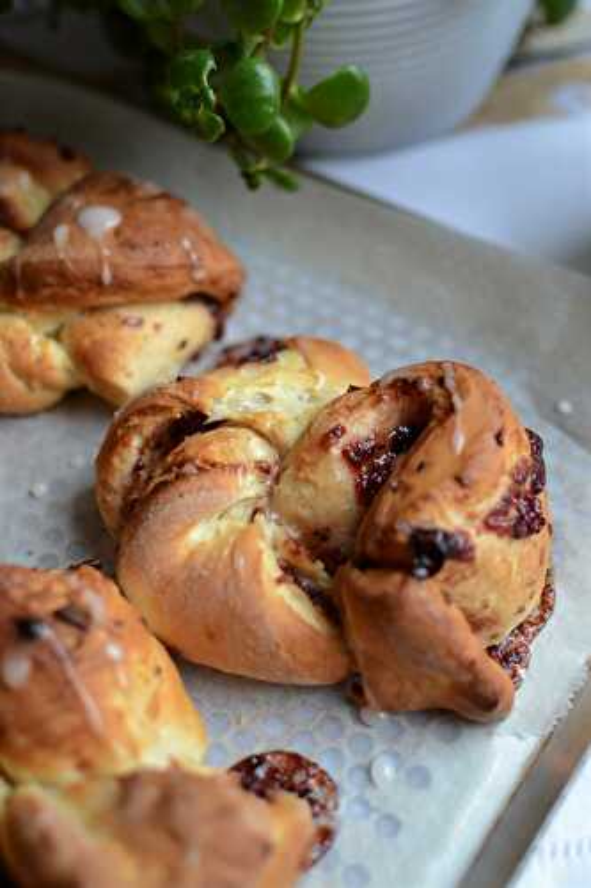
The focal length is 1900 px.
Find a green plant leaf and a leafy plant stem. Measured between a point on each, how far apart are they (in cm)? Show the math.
Green plant leaf: at (251, 96), depth ≈ 55.5 cm
Leafy plant stem: at (293, 61), depth ≈ 57.8 cm
Gap across the image ≈ 1.9 cm
Depth gap = 57.8 − 55.5 = 2.3 cm
Distance = √(gap across the image² + depth gap²) = √(1.9² + 2.3²) = 3.0 cm
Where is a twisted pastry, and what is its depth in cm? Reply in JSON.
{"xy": [336, 528], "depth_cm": 51.8}
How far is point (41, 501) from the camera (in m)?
0.577
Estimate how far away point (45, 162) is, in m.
0.634
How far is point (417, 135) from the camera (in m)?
0.700
